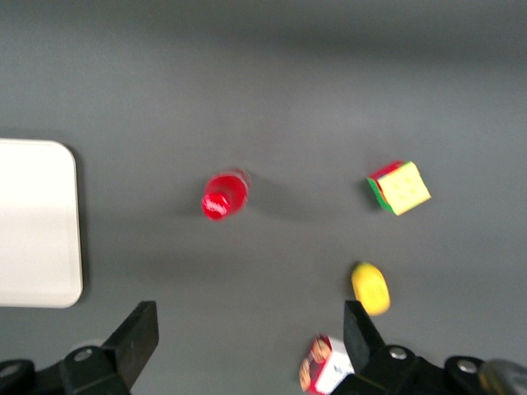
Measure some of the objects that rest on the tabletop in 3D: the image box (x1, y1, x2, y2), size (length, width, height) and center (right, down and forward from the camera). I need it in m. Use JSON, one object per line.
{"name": "red bottle", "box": [202, 170, 250, 221], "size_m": [0.044, 0.044, 0.182], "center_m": [-0.041, -0.013, 0.408]}

